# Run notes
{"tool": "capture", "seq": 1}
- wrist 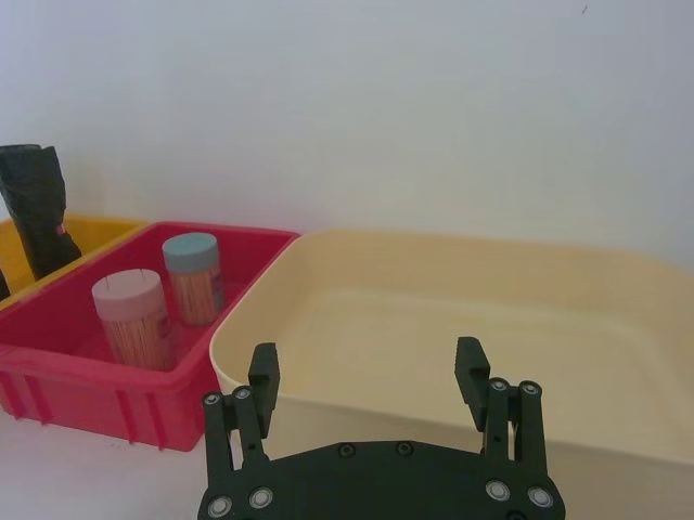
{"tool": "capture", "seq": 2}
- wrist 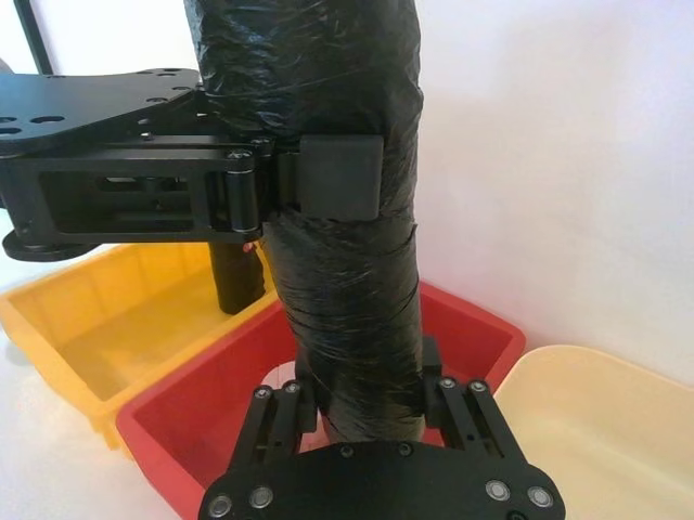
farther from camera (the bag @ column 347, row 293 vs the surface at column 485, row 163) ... The surface at column 485, row 163
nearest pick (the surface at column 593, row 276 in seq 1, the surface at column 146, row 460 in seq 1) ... The surface at column 146, row 460 in seq 1
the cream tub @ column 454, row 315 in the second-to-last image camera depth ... 44.5 centimeters
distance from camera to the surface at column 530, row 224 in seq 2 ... 31.6 centimeters
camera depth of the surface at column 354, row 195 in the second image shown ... 10.0 centimeters
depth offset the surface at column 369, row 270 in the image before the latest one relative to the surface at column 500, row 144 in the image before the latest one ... 6.4 centimeters
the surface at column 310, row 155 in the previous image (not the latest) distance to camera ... 44.9 centimeters
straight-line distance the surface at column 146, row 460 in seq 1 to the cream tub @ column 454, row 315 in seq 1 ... 30.4 centimeters
